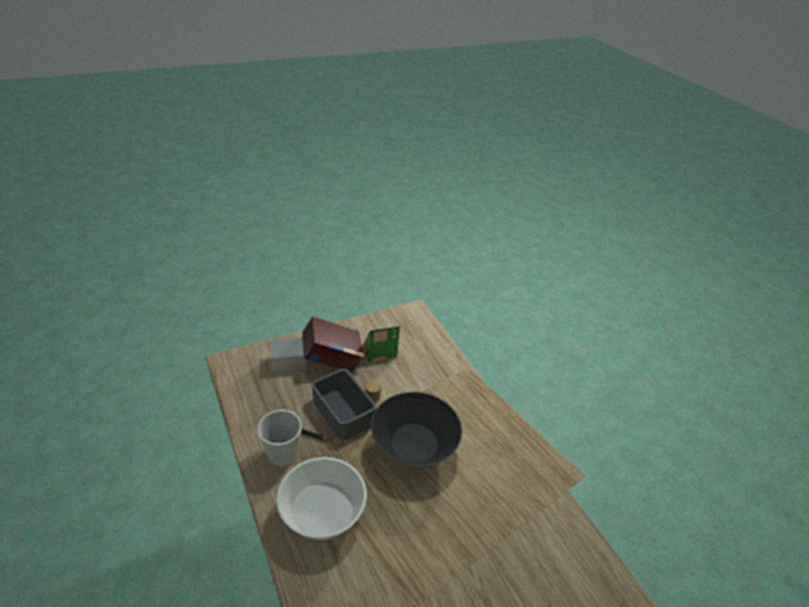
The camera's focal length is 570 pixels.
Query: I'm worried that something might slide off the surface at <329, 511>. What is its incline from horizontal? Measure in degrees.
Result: roughly 0 degrees
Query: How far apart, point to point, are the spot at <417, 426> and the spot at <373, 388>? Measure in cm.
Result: roughly 11 centimetres
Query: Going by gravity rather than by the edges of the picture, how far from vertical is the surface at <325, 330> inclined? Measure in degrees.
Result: roughly 62 degrees
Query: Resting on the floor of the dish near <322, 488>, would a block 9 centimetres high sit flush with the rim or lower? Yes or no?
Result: no
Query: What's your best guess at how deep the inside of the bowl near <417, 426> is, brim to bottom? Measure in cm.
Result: roughly 5 centimetres
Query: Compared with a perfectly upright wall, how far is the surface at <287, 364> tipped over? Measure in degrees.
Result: roughly 0 degrees
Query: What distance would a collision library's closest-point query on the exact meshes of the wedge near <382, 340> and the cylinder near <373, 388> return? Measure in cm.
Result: roughly 8 centimetres
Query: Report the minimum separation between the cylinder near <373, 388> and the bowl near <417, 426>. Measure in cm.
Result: roughly 5 centimetres
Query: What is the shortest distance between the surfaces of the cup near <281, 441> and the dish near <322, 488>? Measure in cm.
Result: roughly 3 centimetres
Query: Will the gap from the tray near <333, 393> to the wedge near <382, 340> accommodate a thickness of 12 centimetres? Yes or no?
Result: no
